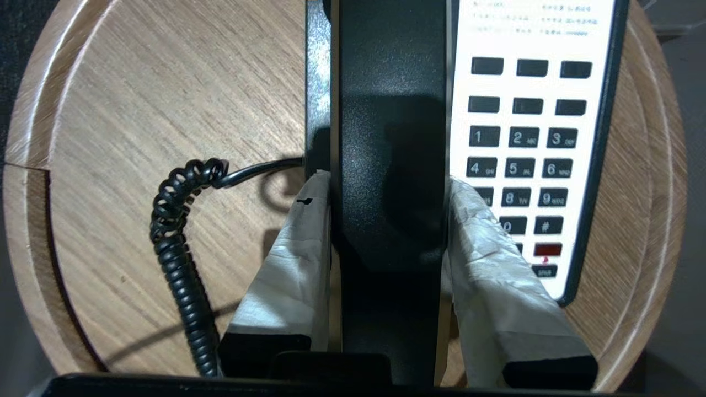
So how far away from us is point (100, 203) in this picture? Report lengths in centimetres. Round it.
Roughly 21 cm from the viewpoint.
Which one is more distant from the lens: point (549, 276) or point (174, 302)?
Point (174, 302) is further.
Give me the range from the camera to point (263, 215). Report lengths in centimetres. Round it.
The camera is 22 cm from point (263, 215).
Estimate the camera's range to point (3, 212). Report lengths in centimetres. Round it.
20 cm, roughly.
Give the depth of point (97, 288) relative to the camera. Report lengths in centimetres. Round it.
Its depth is about 21 cm.
